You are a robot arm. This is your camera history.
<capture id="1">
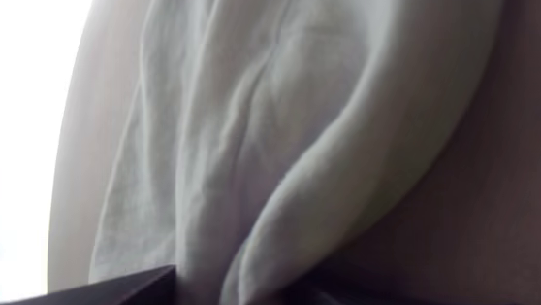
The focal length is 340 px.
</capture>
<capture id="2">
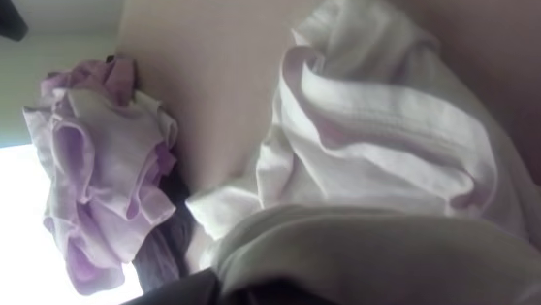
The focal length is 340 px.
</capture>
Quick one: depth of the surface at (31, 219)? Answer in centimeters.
58.3 cm
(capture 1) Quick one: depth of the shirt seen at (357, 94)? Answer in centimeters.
8.0 cm
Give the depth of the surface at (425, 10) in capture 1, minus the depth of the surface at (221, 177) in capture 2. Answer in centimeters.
-21.7 cm
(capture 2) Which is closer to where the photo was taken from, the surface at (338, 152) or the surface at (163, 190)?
the surface at (338, 152)
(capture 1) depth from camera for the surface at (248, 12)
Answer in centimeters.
11.2 cm
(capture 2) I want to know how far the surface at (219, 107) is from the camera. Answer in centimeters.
28.4 cm
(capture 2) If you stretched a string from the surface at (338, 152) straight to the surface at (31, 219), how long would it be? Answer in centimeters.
71.3 cm
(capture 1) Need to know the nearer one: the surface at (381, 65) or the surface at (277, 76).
the surface at (381, 65)
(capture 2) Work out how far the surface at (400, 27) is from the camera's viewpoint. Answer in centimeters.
14.8 cm
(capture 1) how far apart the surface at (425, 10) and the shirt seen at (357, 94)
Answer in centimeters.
2.9 cm
